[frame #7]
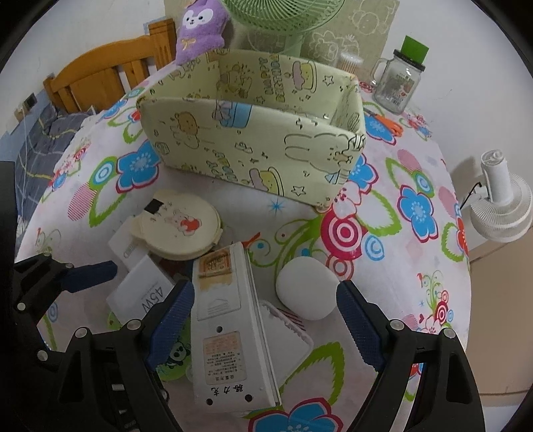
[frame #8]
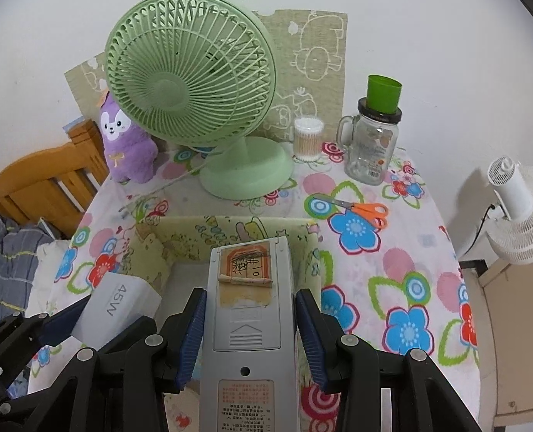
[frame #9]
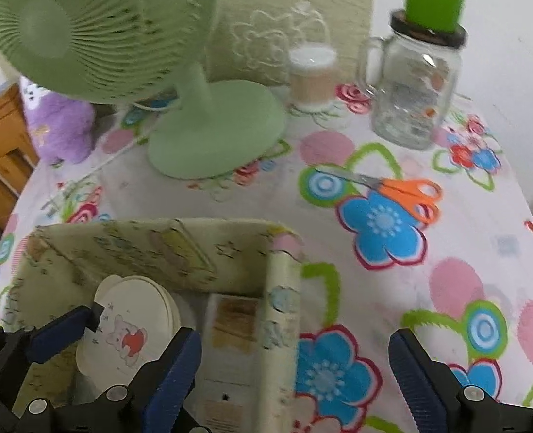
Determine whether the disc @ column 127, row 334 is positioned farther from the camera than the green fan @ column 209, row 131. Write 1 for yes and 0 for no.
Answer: 0
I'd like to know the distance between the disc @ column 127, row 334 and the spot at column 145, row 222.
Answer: ~6.5 centimetres.
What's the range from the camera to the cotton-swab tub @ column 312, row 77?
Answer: ~31.0 centimetres.
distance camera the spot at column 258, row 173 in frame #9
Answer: ~30.3 centimetres.
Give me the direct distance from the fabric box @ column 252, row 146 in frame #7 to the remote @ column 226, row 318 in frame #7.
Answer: ~12.6 centimetres.
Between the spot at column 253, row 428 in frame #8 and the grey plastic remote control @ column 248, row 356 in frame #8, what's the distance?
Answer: ~3.3 centimetres.
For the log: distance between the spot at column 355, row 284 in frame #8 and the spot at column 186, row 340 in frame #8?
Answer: ~25.8 centimetres.
